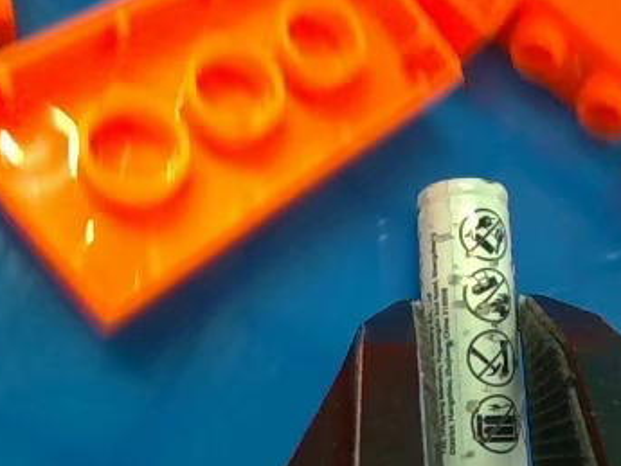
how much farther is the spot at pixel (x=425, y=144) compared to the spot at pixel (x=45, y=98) Depth difference is 1.1 in.
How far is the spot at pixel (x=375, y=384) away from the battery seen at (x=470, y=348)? Best guess: 1.0 in.
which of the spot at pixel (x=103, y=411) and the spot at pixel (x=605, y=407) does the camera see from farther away That's the spot at pixel (x=103, y=411).
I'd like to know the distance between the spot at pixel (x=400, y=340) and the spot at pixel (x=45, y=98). Straight line: 2.3 in.
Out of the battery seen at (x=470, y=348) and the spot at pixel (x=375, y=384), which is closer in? The spot at pixel (x=375, y=384), I think.
